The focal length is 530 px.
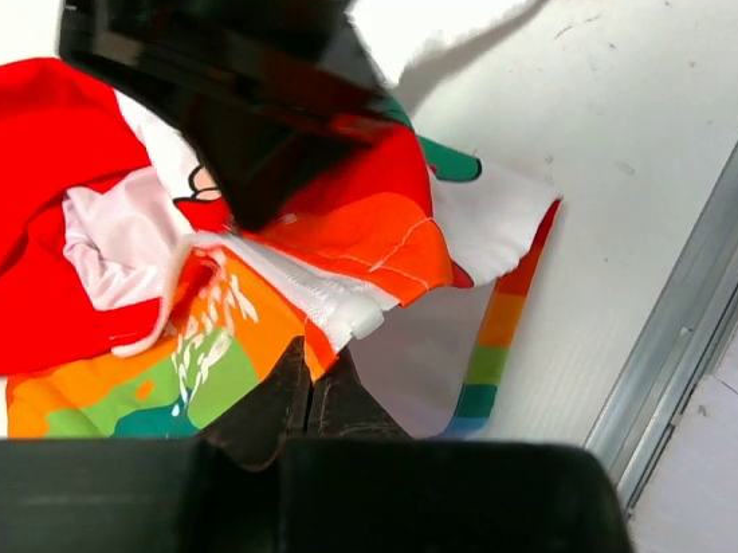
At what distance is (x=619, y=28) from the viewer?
0.40m

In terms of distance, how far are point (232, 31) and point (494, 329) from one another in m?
0.28

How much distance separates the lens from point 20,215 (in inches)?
15.49

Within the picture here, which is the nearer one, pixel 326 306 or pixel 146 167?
pixel 326 306

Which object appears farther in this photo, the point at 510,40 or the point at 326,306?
the point at 510,40

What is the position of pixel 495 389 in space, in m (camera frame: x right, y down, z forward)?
(0.085, 0.077, 0.358)

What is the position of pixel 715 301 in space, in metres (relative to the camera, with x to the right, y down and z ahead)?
(0.228, 0.017, 0.356)

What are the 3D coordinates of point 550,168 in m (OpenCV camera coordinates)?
(0.130, -0.077, 0.386)

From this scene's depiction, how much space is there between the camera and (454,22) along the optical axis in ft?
1.36

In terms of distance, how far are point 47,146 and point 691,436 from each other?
0.51m

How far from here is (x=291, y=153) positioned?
206 millimetres

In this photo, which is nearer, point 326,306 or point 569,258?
point 326,306

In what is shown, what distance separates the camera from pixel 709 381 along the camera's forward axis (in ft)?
1.13

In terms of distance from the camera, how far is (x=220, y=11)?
141 millimetres

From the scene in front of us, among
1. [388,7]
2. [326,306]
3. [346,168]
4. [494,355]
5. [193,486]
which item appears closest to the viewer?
[193,486]

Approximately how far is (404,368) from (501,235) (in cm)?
11.2

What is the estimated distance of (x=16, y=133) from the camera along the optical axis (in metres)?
0.41

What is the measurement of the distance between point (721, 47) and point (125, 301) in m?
0.46

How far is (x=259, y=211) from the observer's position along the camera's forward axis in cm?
23.0

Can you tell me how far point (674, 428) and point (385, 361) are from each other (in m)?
0.19

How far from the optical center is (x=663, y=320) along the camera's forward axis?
0.36m

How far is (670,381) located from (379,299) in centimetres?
29.8

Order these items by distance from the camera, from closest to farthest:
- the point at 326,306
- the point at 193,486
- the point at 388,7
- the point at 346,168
the point at 193,486 → the point at 326,306 → the point at 346,168 → the point at 388,7
